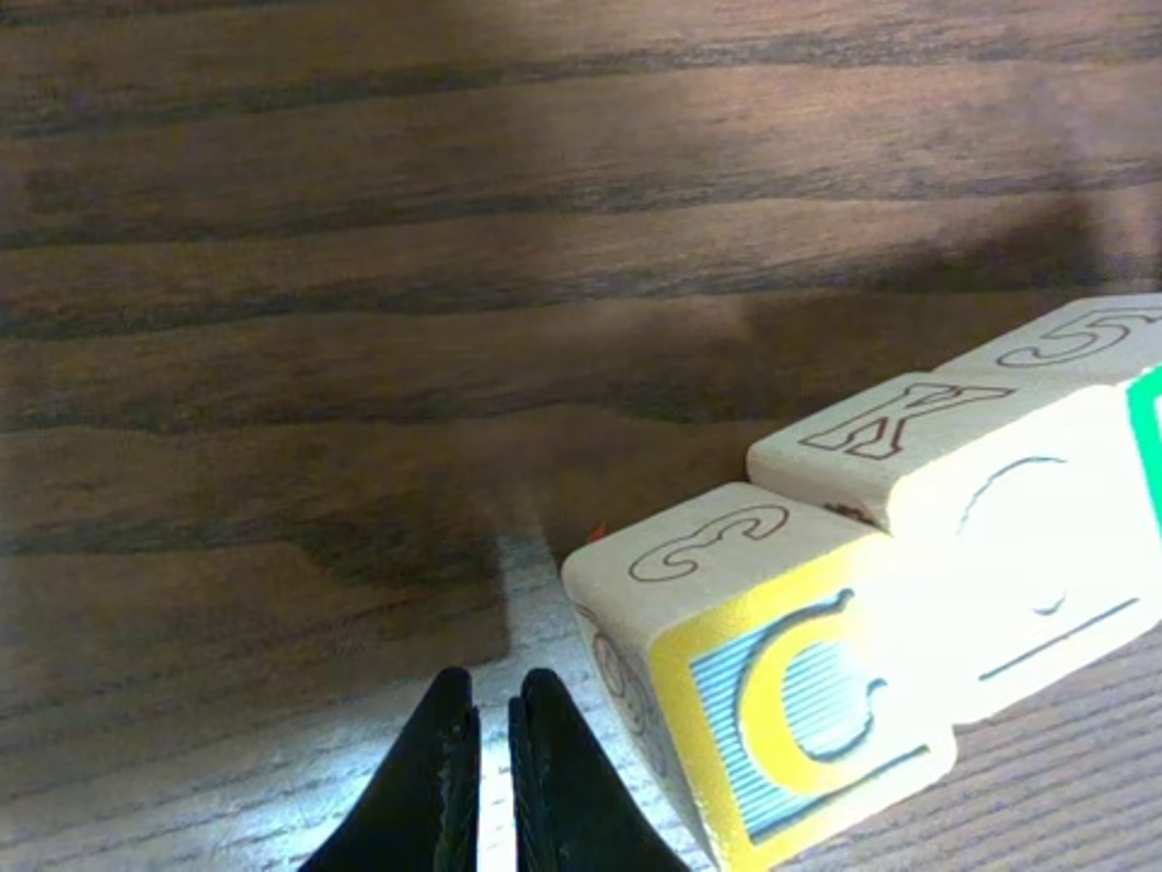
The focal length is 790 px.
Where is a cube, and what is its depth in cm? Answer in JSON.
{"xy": [727, 594], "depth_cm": 7.8}
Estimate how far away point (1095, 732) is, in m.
0.127
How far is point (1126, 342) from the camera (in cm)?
9.3
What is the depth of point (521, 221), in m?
0.100
